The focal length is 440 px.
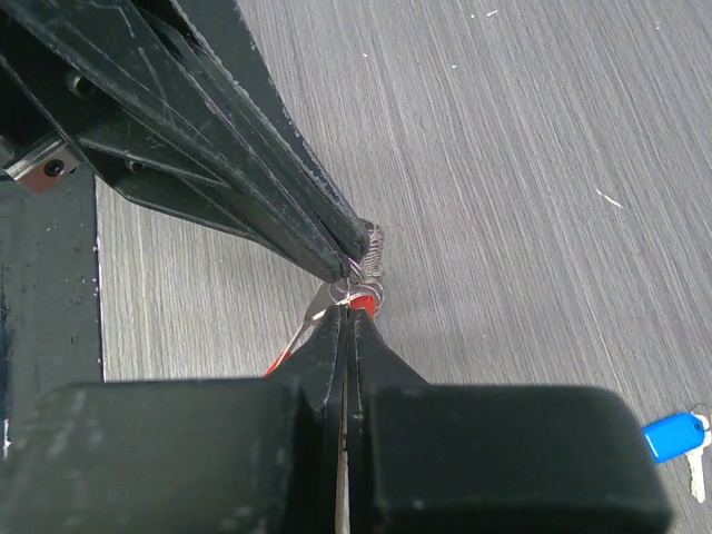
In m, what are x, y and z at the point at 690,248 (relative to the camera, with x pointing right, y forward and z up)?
(0.246, 0.318, 0.013)

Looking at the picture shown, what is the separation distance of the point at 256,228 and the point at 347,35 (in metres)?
0.293

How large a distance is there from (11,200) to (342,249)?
0.998 feet

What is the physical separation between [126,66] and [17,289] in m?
0.275

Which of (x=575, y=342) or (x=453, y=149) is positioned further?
(x=453, y=149)

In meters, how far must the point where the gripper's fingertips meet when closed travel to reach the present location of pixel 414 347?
0.151

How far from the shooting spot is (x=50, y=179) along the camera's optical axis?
0.131 meters

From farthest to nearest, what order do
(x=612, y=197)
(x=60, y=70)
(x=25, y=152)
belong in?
(x=612, y=197) > (x=25, y=152) > (x=60, y=70)

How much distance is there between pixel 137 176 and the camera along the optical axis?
136 millimetres

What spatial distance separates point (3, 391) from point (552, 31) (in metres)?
0.486

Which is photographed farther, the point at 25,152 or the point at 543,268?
the point at 543,268

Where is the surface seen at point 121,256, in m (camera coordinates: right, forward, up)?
(-0.163, 0.299, 0.007)

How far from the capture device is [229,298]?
29.4cm

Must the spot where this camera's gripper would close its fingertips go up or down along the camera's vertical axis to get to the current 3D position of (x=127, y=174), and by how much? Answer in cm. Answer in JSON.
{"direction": "up", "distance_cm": 4.7}

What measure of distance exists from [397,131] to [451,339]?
16.1cm

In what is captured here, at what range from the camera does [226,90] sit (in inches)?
3.92

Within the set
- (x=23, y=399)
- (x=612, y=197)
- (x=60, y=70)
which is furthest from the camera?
(x=612, y=197)

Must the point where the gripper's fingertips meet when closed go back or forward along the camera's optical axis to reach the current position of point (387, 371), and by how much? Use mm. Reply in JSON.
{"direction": "back", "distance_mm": 59}

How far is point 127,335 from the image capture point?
0.285 metres

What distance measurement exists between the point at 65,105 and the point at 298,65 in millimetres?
268

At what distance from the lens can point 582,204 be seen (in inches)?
12.76

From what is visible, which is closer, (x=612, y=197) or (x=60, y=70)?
(x=60, y=70)

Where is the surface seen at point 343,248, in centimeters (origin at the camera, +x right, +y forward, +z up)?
(-0.4, 12.2, 0.5)

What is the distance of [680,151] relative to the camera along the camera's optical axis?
1.116 feet

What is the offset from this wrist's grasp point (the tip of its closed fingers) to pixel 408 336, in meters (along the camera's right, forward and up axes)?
(0.037, 0.143, -0.029)

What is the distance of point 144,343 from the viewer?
0.284 m

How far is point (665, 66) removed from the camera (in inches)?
14.25
